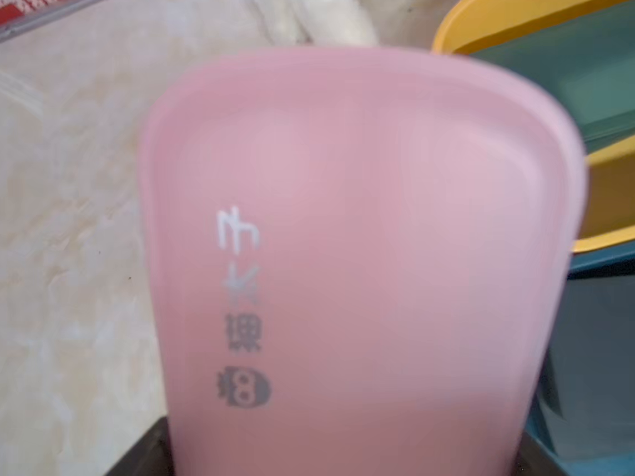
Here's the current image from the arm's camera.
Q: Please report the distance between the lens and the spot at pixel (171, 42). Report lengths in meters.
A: The camera is 0.365 m from the spot at pixel (171, 42).
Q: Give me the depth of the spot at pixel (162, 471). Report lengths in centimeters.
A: Depth: 8.7 cm.
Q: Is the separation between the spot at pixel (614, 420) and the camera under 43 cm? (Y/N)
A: Y
